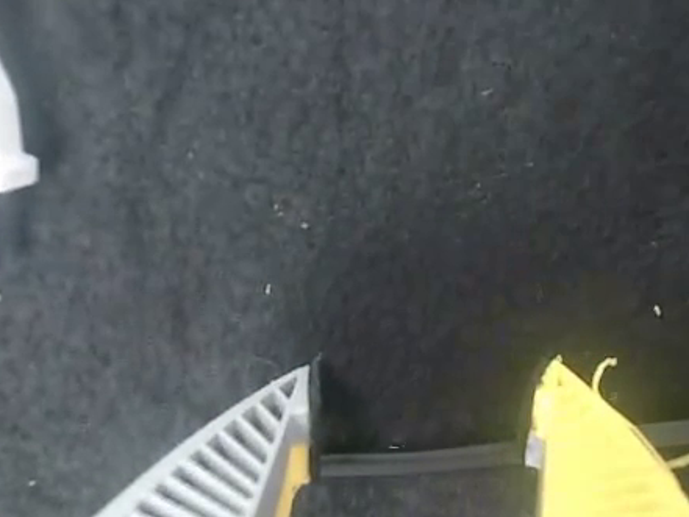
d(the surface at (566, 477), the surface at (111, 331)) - 7.7 cm
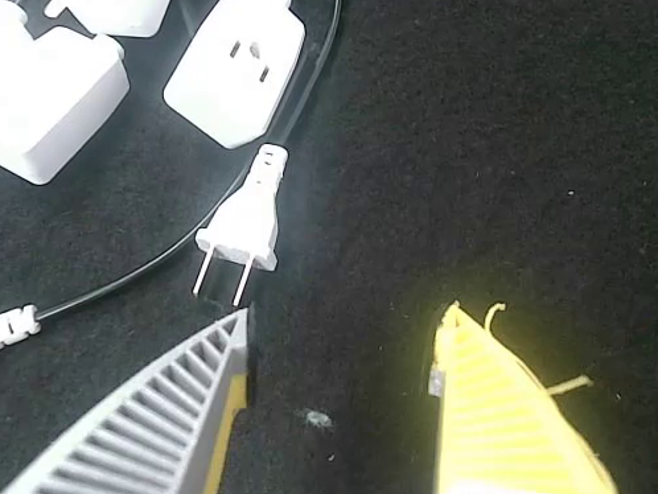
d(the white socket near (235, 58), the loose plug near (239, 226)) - 5.2 cm
